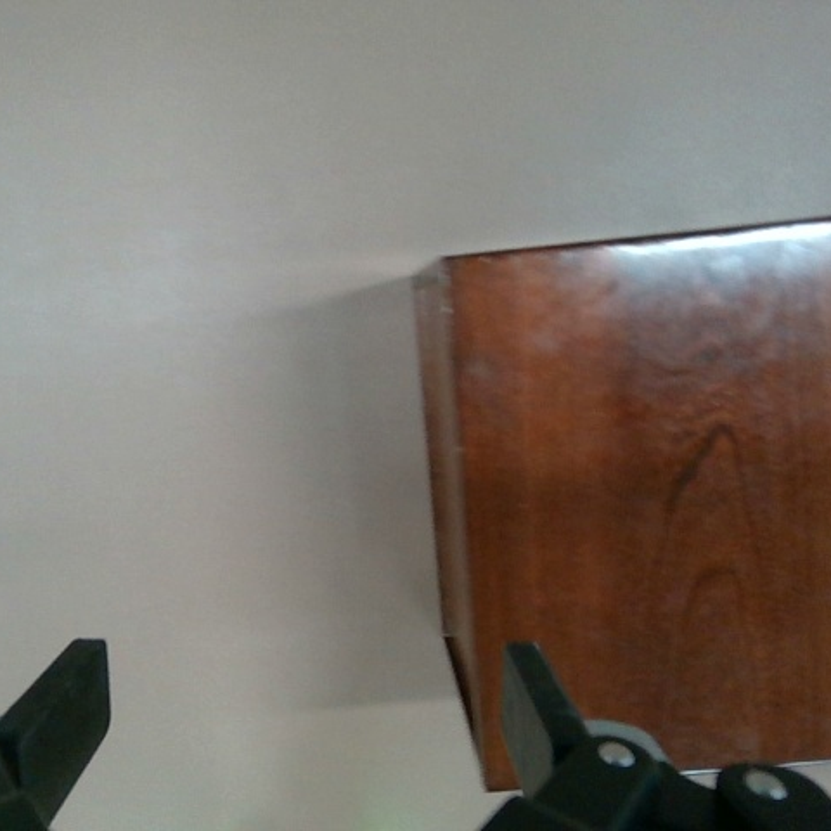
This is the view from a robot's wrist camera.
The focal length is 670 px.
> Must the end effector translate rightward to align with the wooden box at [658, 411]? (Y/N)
Y
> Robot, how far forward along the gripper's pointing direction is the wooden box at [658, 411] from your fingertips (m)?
About 0.237 meters.
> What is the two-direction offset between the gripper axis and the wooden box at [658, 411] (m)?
Right by 0.195 meters, up by 0.049 meters.
